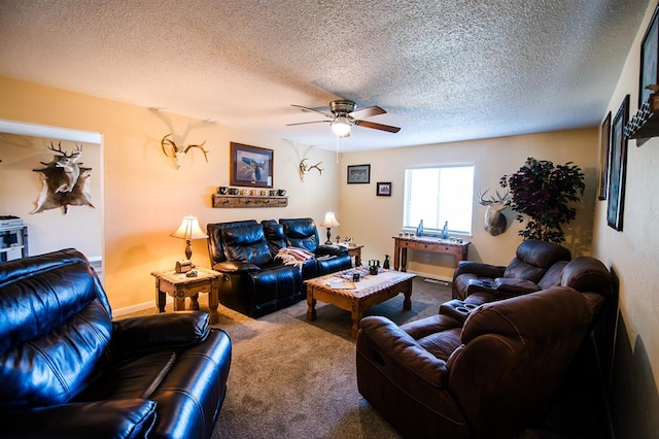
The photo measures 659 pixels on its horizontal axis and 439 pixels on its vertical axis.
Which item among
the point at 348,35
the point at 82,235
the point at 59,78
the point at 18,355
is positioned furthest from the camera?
the point at 82,235

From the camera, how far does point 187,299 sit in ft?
13.3

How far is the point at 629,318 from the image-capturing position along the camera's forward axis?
1.66 m

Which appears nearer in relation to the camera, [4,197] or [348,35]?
[348,35]

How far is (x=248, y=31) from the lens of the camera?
1.84m

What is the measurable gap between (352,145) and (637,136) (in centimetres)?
472

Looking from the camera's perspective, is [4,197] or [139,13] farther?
[4,197]

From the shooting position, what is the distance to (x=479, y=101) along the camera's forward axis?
3061 mm

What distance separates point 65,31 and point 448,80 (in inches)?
107

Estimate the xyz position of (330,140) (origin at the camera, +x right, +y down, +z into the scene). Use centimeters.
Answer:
(1, -140, 543)

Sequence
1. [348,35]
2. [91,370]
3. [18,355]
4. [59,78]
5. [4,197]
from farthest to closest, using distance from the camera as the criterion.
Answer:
1. [4,197]
2. [59,78]
3. [348,35]
4. [91,370]
5. [18,355]

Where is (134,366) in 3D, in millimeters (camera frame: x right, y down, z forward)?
(-1074, 808, 1678)

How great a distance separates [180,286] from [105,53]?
6.97ft

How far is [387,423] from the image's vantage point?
1.89 m

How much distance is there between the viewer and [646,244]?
1.47 m

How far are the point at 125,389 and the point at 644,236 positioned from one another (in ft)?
8.75

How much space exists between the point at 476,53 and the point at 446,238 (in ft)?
11.7

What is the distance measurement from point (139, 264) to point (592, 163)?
591 centimetres

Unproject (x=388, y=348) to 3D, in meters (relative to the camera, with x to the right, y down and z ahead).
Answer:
(0.34, 0.74, 1.75)

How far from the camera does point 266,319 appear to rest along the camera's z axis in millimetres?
3445

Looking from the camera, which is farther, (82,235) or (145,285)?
(82,235)

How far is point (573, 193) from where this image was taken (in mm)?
3848

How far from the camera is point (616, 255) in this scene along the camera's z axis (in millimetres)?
2213
